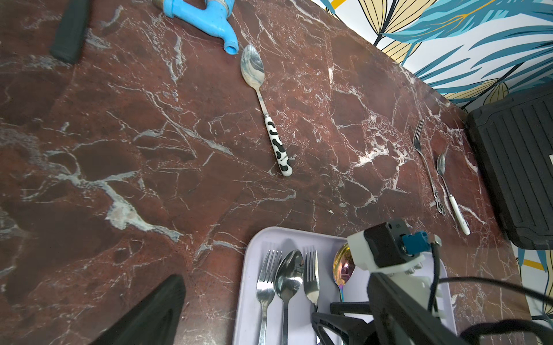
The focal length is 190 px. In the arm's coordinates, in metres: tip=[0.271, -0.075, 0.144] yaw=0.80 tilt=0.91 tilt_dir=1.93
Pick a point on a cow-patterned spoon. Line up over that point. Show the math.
Cow-patterned spoon: pixel (252, 68)
Spot straight below the gripper: (217, 260)
Offset right in the picture ≈ 0.022 m
Offset up in the picture ≈ 0.230 m
Picture right, in the arm's axes = (cos(yaw), sin(yaw)) = (cos(0.80), sin(0.80)) = (0.697, 0.717)
Picture up, in the arm's axes = (-sin(yaw), cos(yaw)) = (-0.717, 0.697)
Move = offset right × picture right + offset up × picture up = 0.022 × (0.697, 0.717) + 0.230 × (-0.717, 0.697) = (-0.150, 0.176) m
Target = tip + move = (0.271, -0.075) + (-0.150, 0.176) = (0.121, 0.101) m
Distance to move = √((-0.150)² + 0.176²) = 0.231 m
Lined up already (within 0.02 m)? 0.231 ≥ 0.02, so no
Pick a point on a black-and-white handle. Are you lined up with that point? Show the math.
Black-and-white handle: pixel (281, 155)
Spot straight below the gripper: (217, 260)
Offset right in the picture ≈ 0.069 m
Offset up in the picture ≈ 0.120 m
Picture right, in the arm's axes = (cos(yaw), sin(yaw)) = (cos(0.80), sin(0.80)) = (0.697, 0.717)
Picture up, in the arm's axes = (-sin(yaw), cos(yaw)) = (-0.717, 0.697)
Move = offset right × picture right + offset up × picture up = 0.069 × (0.697, 0.717) + 0.120 × (-0.717, 0.697) = (-0.038, 0.133) m
Target = tip + move = (0.271, -0.075) + (-0.038, 0.133) = (0.233, 0.058) m
Distance to move = √((-0.038)² + 0.133²) = 0.138 m
Lined up (within 0.02 m)? 0.138 ≥ 0.02, so no
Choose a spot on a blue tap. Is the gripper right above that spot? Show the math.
Blue tap: pixel (208, 19)
Spot straight below the gripper: (217, 260)
Offset right in the picture ≈ -0.042 m
Offset up in the picture ≈ 0.276 m
Picture right, in the arm's axes = (cos(yaw), sin(yaw)) = (cos(0.80), sin(0.80)) = (0.697, 0.717)
Picture up, in the arm's axes = (-sin(yaw), cos(yaw)) = (-0.717, 0.697)
Move = offset right × picture right + offset up × picture up = -0.042 × (0.697, 0.717) + 0.276 × (-0.717, 0.697) = (-0.227, 0.162) m
Target = tip + move = (0.271, -0.075) + (-0.227, 0.162) = (0.044, 0.087) m
Distance to move = √((-0.227)² + 0.162²) = 0.279 m
Lined up (within 0.02 m)? 0.279 ≥ 0.02, so no
